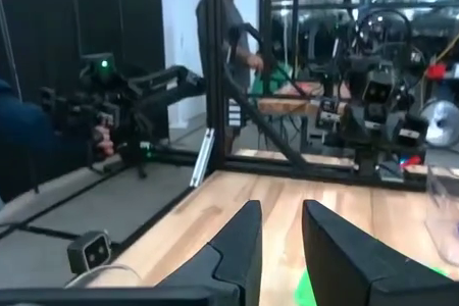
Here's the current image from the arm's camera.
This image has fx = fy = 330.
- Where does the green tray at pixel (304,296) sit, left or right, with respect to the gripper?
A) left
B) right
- B
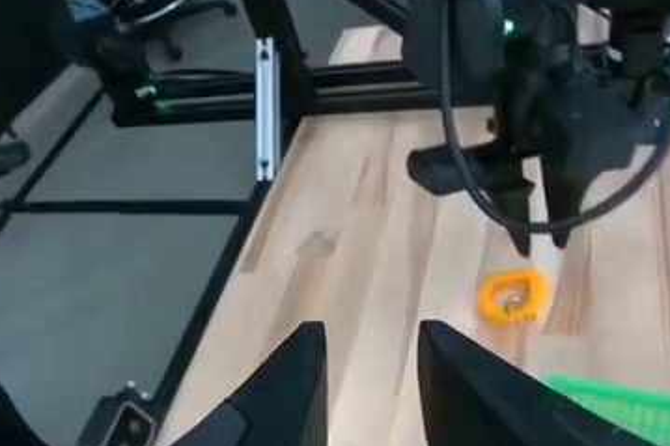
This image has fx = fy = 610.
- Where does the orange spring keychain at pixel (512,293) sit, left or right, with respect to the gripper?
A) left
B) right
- B
